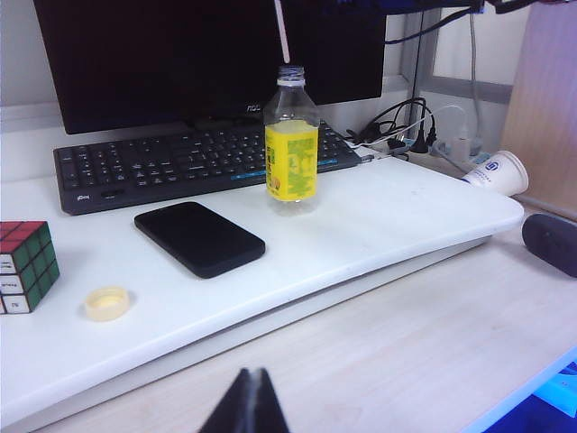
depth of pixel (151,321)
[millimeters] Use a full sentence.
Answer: Measured from the camera, pixel (151,321) is 334 mm away.
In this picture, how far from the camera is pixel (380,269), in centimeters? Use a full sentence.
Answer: The z-distance from the camera to pixel (380,269) is 44.9 cm.
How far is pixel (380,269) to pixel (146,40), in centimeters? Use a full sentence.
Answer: In the real scene, pixel (380,269) and pixel (146,40) are separated by 43.1 cm, point to point.
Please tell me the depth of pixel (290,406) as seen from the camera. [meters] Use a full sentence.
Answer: Pixel (290,406) appears at a camera distance of 0.329 m.
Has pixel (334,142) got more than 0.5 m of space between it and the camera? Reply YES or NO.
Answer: YES
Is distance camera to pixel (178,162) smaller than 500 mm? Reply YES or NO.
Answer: NO
